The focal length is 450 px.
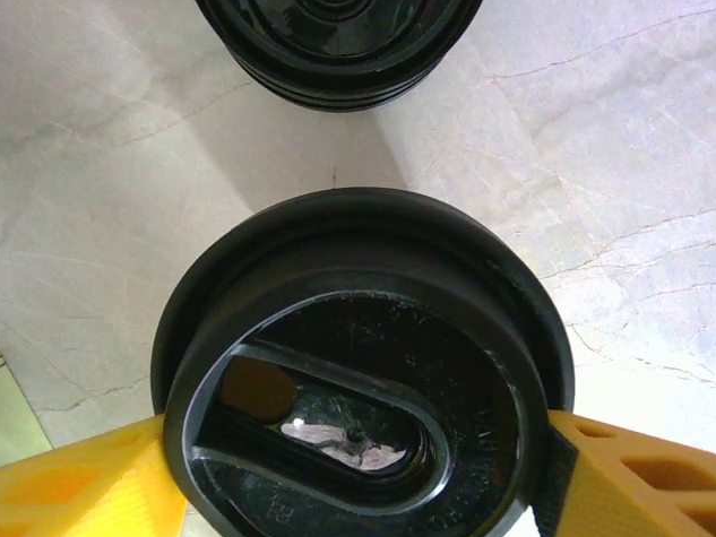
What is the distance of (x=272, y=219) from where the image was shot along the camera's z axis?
3.37 inches

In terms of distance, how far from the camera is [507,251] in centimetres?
8.7

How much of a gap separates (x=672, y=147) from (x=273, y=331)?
0.602 feet

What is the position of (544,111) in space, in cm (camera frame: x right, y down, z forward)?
(7.4, -6.3, 17.7)

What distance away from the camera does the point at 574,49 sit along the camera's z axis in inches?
6.71

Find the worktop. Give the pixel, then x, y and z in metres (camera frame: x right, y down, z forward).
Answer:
[629, 167], at (0.111, -0.041, 0.182)

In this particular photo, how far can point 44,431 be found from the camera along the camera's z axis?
232 millimetres

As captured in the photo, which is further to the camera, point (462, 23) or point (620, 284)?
point (620, 284)

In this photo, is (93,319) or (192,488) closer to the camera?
(192,488)

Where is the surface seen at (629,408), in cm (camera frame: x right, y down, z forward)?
(13.0, 6.7, 21.2)

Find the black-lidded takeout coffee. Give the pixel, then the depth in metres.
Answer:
(358, 337), 0.079 metres

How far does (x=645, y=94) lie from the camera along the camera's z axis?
0.570 ft

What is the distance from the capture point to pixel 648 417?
0.700 feet

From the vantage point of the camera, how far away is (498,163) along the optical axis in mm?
183

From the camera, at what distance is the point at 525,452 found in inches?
3.20

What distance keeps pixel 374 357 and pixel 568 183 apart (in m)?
0.14

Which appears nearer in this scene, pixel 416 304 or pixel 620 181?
pixel 416 304

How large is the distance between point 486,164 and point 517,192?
0.02 meters

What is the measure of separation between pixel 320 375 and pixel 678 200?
7.14 inches
